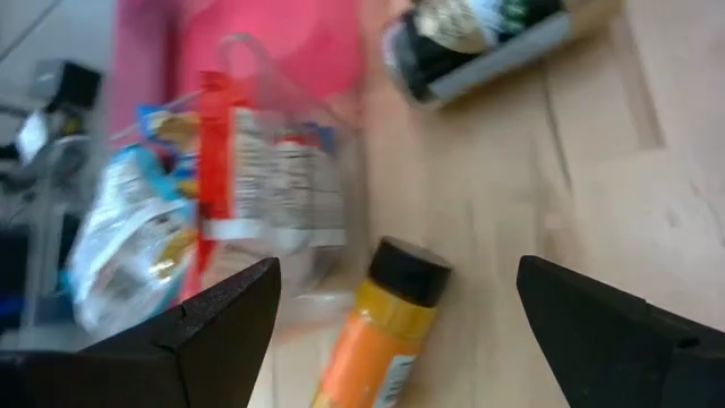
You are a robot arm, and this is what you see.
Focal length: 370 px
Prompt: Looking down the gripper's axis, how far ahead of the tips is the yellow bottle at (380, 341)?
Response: Around 61 millimetres to go.

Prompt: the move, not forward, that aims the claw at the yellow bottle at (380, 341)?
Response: I'd say 3 millimetres to the left and 77 millimetres down.

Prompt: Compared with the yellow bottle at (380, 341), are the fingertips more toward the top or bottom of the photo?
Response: The fingertips are nearer the top of the photo than the yellow bottle at (380, 341).

